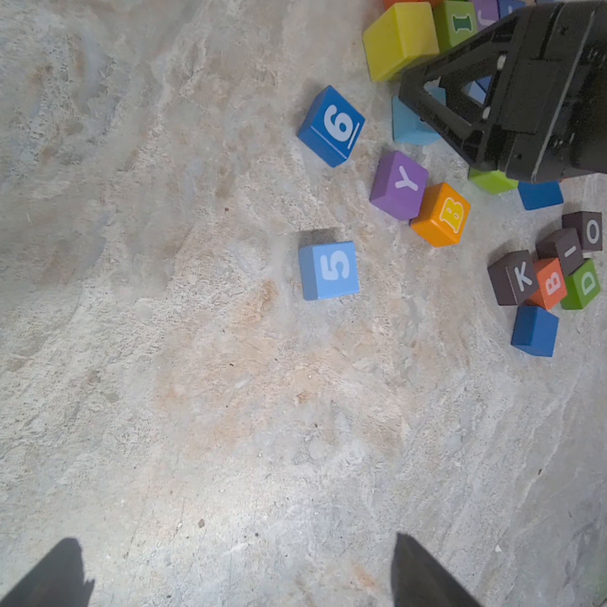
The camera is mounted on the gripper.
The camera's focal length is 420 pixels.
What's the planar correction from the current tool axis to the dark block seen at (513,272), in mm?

Right 199 millimeters / down 25 millimeters.

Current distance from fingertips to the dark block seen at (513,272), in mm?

~299 millimeters.

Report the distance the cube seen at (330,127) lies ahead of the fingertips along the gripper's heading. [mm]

~193 millimeters.

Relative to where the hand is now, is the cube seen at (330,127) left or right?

Right.

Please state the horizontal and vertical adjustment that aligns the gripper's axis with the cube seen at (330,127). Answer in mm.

Right 50 millimeters / up 69 millimeters.

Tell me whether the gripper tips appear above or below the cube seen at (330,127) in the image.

Below.

